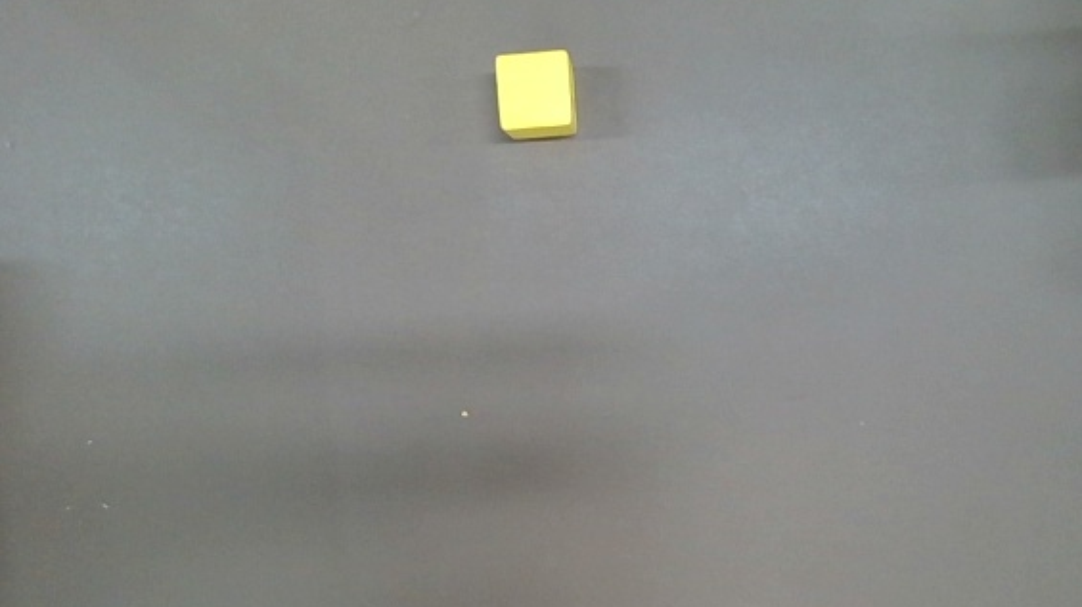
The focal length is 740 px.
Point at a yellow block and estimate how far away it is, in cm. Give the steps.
Location: (533, 79)
Edge pixels: (532, 51), (540, 137)
Apparent size = sqrt((540 - 532)^2 + (137 - 51)^2) = 86 px
Real size: about 5.6 cm
Distance = focal length * real size / apparent size = 740 * 5.6 / 86 = 48.2 cm
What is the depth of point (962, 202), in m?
0.549
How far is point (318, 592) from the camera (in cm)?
62.0
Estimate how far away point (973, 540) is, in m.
0.590
